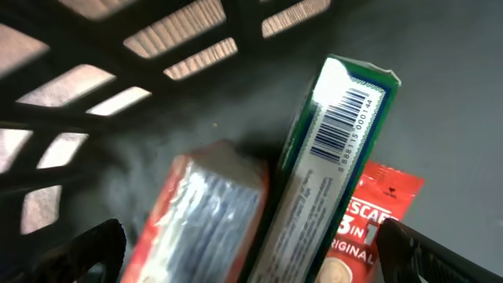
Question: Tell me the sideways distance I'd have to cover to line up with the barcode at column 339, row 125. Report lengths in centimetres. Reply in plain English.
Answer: Approximately 2.8 cm to the right.

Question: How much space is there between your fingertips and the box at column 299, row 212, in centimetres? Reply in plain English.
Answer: The box at column 299, row 212 is 2.4 cm away.

